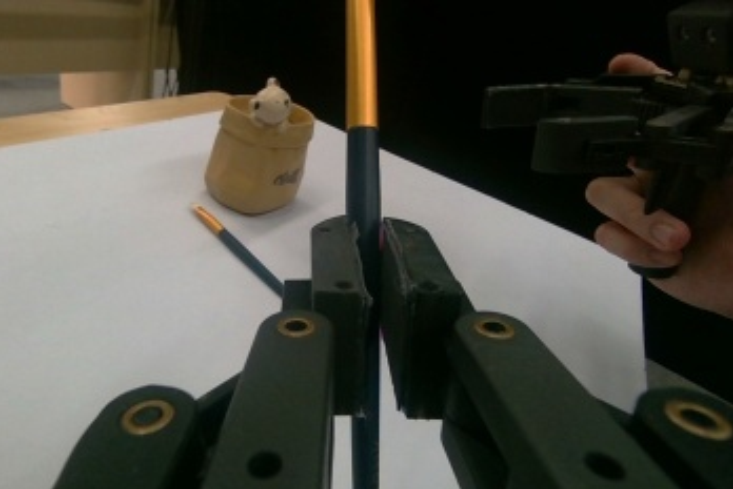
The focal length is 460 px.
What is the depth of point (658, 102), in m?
0.234
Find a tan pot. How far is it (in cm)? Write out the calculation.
Location: (255, 161)
Endpoints: (216, 145), (304, 167)
Apparent size = √((304 - 216)² + (167 - 145)²) = 91 px
True size ≈ 7.3 cm
Depth = focal length · true size / apparent size = 460 · 7.3 / 91 = 36.9 cm
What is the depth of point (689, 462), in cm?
5.1
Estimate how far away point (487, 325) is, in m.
0.075
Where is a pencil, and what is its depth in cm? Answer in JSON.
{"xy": [207, 218], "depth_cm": 34.2}
